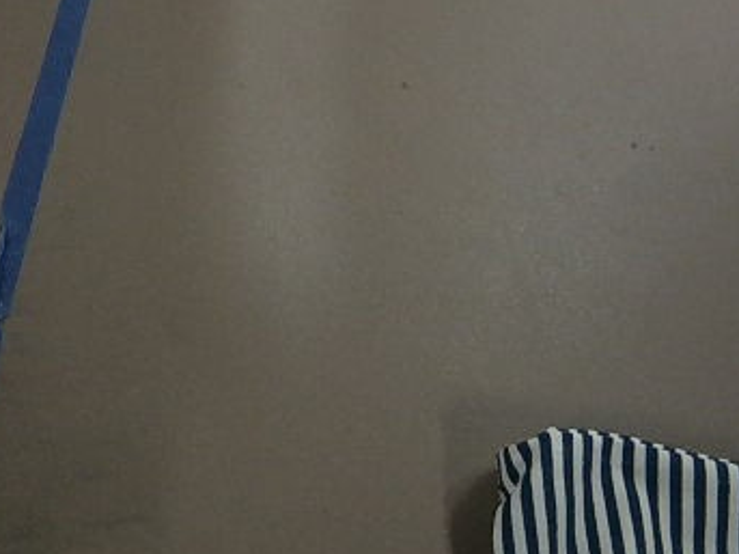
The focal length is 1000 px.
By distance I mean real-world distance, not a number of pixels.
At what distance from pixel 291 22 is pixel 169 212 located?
0.096 meters

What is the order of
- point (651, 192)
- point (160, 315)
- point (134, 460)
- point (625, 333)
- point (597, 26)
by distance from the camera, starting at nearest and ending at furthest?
point (134, 460) < point (160, 315) < point (625, 333) < point (651, 192) < point (597, 26)

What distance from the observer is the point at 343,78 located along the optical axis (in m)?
0.357

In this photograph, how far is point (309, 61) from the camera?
1.172 ft

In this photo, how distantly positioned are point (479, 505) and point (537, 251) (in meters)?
0.092

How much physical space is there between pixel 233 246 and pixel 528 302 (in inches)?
3.86

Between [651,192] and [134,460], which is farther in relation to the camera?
[651,192]

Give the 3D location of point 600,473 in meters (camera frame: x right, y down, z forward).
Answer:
(0.068, 0.057, 0.302)

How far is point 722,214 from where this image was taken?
371mm

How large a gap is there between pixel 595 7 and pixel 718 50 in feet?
0.179

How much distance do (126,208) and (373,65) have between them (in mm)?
109

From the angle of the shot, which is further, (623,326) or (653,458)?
(623,326)

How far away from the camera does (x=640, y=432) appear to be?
1.050 ft

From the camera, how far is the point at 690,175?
37.6cm

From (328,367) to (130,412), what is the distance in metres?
0.059

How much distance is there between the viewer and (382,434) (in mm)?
297

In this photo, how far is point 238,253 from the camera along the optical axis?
0.313 meters

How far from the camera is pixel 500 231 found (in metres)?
0.342

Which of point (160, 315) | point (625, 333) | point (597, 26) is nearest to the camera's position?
point (160, 315)

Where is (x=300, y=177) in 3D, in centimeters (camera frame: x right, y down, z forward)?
(-2.3, -3.3, 33.2)

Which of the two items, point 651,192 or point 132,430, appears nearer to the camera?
point 132,430

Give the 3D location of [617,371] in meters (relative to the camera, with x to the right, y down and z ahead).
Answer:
(0.080, 0.030, 0.328)

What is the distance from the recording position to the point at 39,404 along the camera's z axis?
27.6 cm
